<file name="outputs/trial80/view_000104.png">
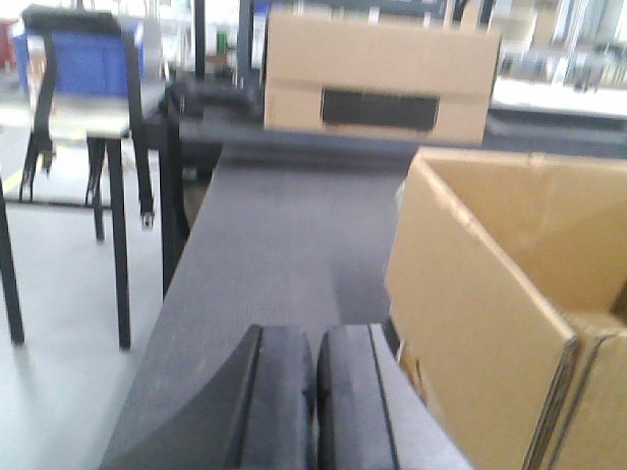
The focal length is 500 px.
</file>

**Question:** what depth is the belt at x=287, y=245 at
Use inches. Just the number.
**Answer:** 30.0

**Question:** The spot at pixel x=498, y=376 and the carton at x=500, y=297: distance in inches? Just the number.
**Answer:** 2.0

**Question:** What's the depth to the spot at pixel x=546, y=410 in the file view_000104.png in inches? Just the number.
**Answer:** 11.1

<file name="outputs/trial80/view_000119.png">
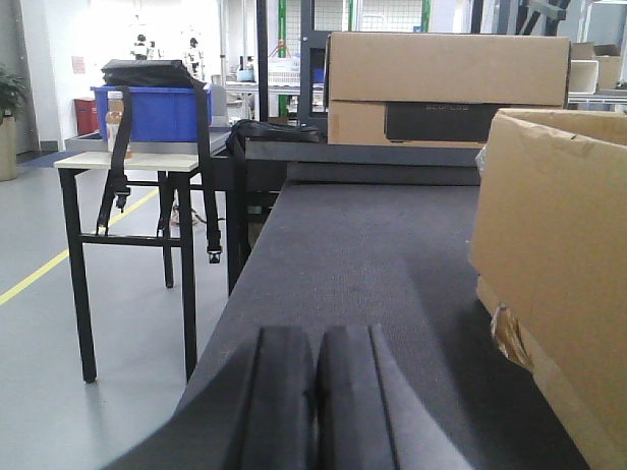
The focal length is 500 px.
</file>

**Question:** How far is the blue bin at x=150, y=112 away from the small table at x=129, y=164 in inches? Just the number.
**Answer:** 8.0

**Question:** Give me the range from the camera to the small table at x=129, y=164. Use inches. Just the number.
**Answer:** 57.8

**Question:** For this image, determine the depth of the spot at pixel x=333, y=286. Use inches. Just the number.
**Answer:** 23.0

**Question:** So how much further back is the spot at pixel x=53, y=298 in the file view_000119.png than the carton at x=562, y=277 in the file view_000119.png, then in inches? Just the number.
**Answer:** 80.6

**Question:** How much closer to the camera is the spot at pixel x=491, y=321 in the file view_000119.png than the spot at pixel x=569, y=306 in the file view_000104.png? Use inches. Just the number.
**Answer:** 4.9

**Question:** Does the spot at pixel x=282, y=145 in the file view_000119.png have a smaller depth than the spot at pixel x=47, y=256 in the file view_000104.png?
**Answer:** Yes

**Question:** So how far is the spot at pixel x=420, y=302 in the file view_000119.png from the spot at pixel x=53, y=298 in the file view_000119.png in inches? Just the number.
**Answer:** 90.6

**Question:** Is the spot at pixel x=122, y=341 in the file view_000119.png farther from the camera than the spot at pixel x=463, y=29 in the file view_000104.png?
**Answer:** Yes

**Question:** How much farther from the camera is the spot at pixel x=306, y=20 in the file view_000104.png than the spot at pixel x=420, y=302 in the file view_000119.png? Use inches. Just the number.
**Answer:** 16.3

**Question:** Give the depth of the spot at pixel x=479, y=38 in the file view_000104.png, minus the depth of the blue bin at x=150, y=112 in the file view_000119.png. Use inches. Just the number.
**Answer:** -20.3

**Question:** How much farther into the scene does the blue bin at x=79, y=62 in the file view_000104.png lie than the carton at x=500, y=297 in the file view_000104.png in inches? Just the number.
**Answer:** 44.2

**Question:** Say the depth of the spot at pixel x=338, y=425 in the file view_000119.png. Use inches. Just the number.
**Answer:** 3.0

